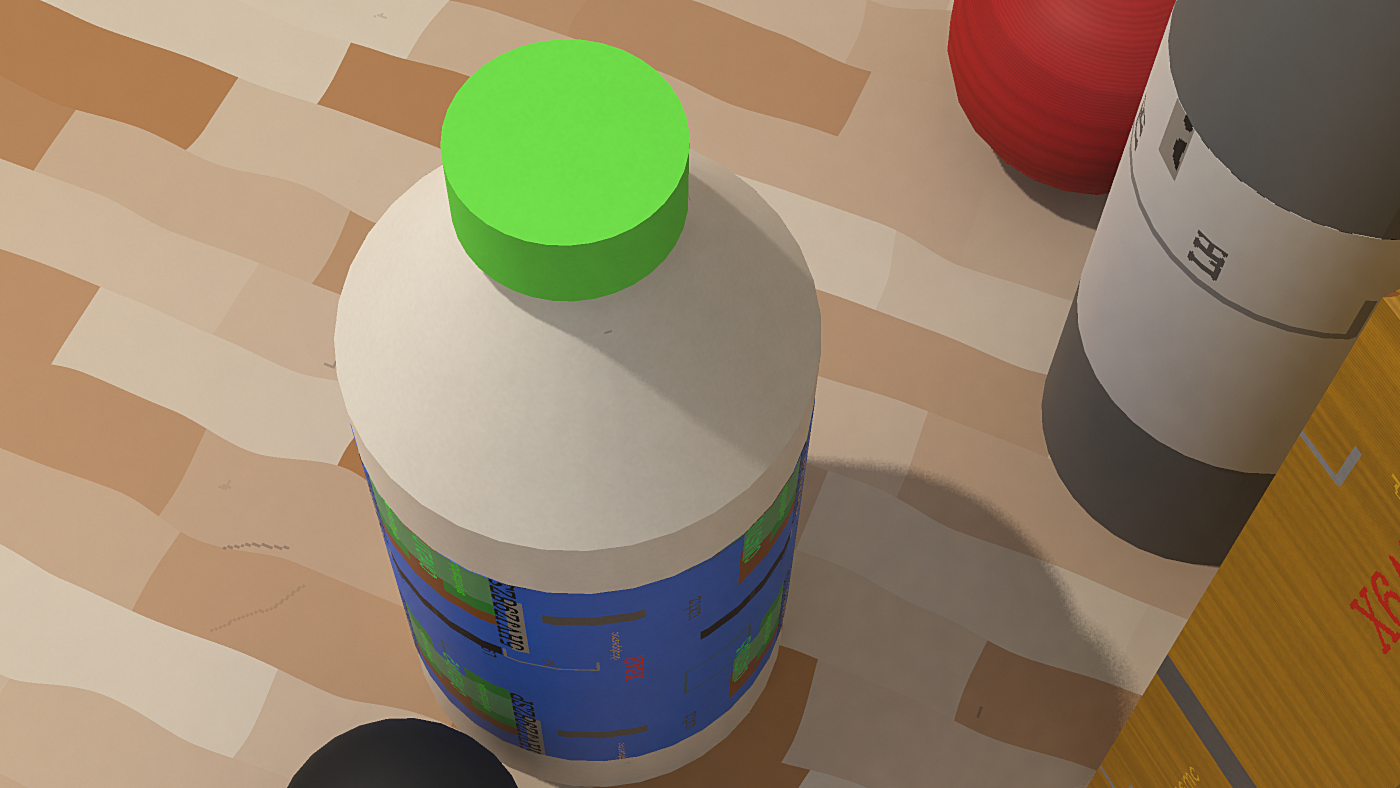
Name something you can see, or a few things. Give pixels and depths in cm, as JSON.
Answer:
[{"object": "bottle", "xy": [584, 418], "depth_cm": 26.8}]

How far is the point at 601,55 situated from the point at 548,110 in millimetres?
10

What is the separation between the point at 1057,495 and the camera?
398 mm

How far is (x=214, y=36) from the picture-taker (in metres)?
0.445

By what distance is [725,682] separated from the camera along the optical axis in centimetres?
34.7

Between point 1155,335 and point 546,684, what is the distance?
0.368ft

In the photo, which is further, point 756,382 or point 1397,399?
point 756,382

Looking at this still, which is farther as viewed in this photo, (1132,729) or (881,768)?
(881,768)

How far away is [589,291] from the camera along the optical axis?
10.05 inches

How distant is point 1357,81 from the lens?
0.267 metres

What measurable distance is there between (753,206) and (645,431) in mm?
42

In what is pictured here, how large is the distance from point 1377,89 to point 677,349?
0.095 metres

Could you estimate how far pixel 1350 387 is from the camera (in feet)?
0.750

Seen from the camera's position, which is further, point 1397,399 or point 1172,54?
point 1172,54

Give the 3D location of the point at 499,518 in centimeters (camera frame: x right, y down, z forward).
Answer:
(-2.6, 1.6, 27.6)

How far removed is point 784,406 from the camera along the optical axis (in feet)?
0.931

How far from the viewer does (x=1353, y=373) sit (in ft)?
0.744

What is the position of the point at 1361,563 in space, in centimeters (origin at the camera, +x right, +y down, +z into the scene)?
(7.7, 2.0, 24.3)
